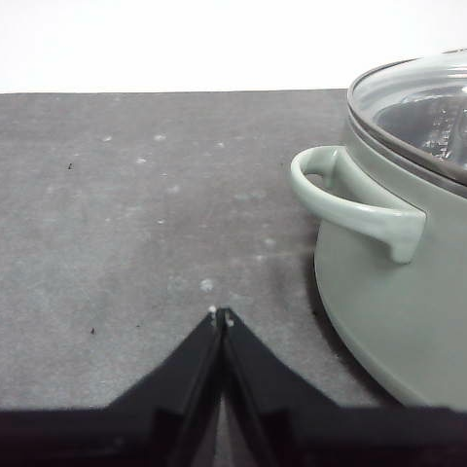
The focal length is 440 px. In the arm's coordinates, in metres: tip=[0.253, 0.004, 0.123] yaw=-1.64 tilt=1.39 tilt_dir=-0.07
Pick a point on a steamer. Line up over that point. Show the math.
Steamer: at (428, 282)
Where the gripper would land: below the image
Error right in the image: about 0.086 m
Error up in the image: about 0.047 m
Image right, in the arm's axes = (cos(yaw), sin(yaw)) = (cos(-1.64), sin(-1.64)) = (-0.069, -0.998)
Image up, in the arm's axes = (-sin(yaw), cos(yaw)) = (0.998, -0.069)
Move = error right * image right + error up * image up = 0.086 * (-0.069, -0.998) + 0.047 * (0.998, -0.069) = (0.041, -0.089) m
Target = tip + move = (0.253, 0.004) + (0.041, -0.089) = (0.294, -0.085) m
Length of the move = sqrt(0.041^2 + (-0.089)^2) = 0.098 m
Lined up to begin with (within 0.02 m)? 0.098 >= 0.02, so no
